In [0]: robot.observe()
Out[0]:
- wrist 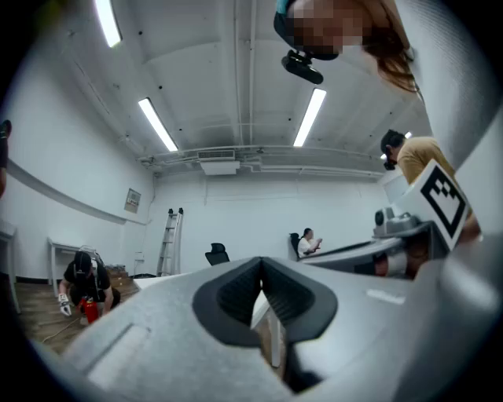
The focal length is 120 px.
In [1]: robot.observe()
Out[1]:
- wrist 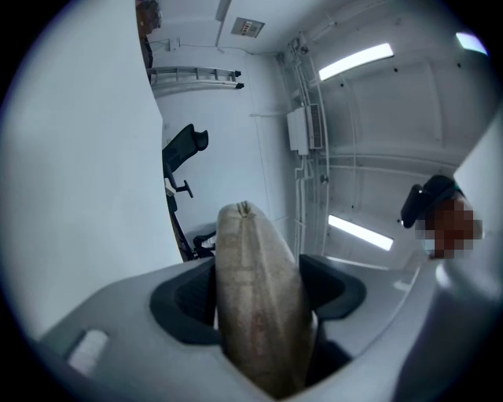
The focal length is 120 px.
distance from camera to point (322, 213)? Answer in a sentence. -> I'd estimate 2.64 meters.
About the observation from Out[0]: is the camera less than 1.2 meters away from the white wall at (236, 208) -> No
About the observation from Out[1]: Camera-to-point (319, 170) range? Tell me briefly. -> Roughly 2.32 meters.
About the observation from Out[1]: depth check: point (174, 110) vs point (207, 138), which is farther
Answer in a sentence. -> Point (174, 110) is deeper.
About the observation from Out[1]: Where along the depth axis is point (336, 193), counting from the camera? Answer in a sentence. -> It's about 2.32 meters away.
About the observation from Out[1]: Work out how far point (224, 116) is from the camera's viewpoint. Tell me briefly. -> Estimated at 1.81 meters.
